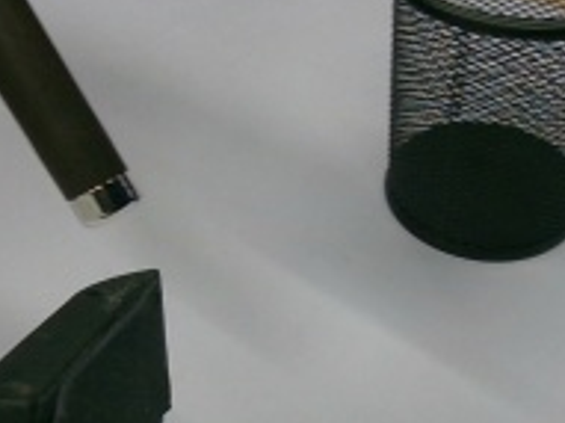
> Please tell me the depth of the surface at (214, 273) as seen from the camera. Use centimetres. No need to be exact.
25 cm.
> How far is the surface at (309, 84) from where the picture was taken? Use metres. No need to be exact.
0.34 m.
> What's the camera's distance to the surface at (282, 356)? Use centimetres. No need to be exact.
22 cm.
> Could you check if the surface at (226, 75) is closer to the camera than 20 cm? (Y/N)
N.
